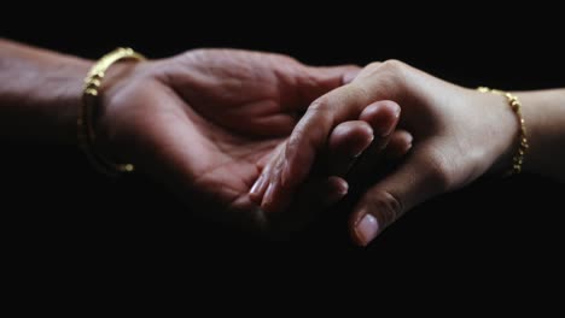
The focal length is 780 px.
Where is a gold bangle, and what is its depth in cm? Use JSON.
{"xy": [91, 110], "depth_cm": 42.5}
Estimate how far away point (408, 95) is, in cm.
33.0
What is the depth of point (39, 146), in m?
0.451
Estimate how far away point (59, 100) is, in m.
0.435
